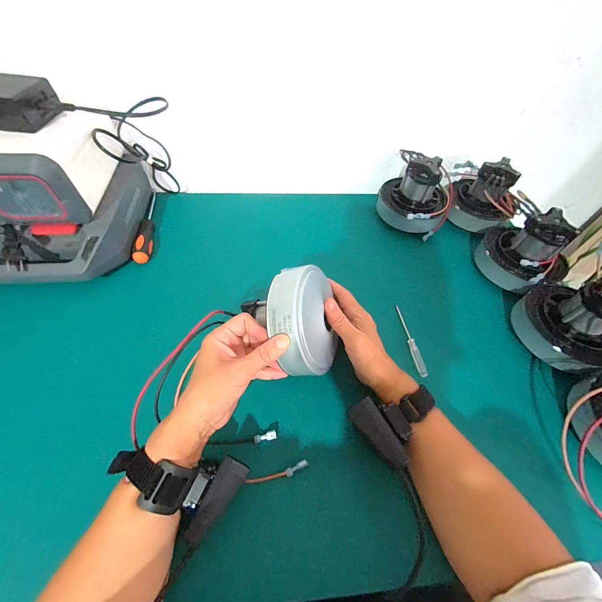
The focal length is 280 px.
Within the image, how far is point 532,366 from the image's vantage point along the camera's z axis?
389 millimetres

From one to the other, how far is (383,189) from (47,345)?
642mm

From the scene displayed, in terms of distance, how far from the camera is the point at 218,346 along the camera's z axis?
27.0 cm

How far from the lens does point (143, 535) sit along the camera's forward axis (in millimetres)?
219

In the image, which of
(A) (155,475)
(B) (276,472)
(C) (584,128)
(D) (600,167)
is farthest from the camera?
(D) (600,167)

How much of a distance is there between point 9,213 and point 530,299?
720mm

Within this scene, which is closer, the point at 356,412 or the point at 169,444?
the point at 169,444

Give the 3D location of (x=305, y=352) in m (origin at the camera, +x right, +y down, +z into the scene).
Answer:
(0.004, 0.052, 0.277)

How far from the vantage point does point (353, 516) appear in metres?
0.27

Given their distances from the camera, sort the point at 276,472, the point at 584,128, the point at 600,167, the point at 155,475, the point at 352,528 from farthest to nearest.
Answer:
the point at 600,167 > the point at 584,128 > the point at 276,472 > the point at 352,528 > the point at 155,475

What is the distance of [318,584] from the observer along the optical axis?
9.69 inches

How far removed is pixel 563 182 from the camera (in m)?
0.64

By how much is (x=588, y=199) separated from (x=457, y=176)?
0.40 m

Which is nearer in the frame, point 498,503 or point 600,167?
point 498,503

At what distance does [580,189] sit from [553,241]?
433mm

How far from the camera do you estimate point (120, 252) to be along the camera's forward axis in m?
0.42

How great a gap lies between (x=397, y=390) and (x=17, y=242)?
0.53 metres

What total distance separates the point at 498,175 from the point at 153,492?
25.43 inches

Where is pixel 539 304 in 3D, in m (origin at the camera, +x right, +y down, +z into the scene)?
(0.342, 0.005, 0.394)

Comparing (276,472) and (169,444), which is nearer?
(169,444)

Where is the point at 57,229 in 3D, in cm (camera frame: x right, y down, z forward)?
(-35.5, -10.5, 40.2)

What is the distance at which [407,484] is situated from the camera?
26.3cm

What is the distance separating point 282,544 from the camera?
265 millimetres
